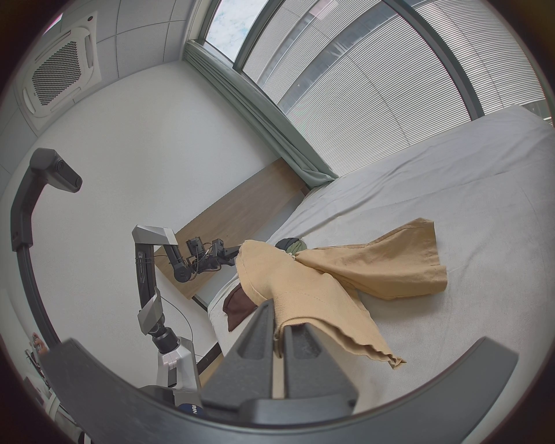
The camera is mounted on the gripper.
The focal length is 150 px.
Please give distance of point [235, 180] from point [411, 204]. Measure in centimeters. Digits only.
121

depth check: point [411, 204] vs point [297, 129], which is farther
point [297, 129]

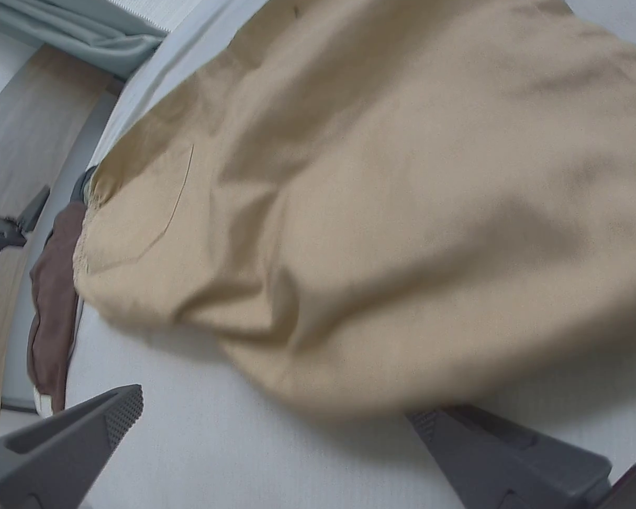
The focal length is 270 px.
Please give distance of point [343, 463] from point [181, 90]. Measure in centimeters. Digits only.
28

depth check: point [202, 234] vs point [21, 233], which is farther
point [21, 233]

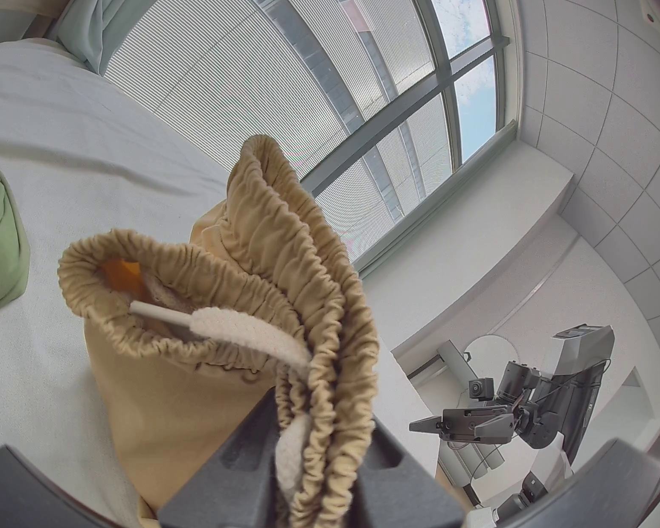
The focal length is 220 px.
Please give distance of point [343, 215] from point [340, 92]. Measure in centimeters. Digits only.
88

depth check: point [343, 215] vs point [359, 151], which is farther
point [343, 215]

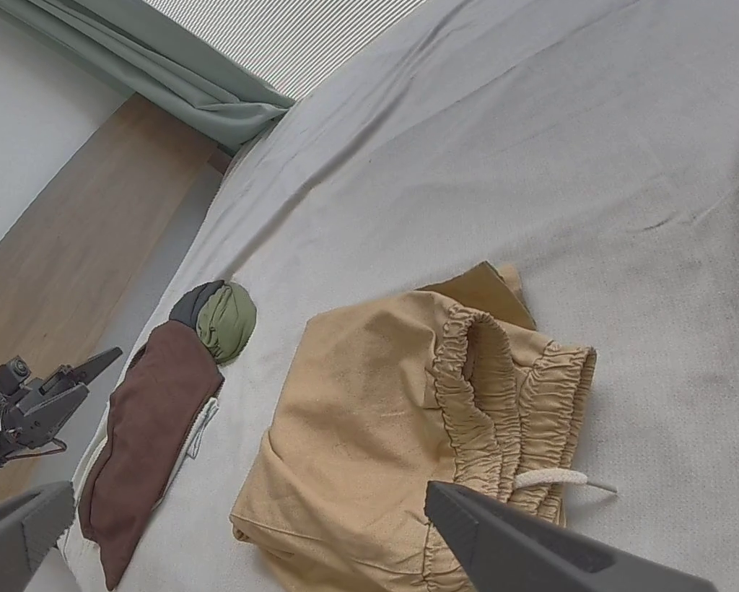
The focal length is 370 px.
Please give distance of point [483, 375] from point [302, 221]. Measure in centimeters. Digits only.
45

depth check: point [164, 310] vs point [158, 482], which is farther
point [164, 310]

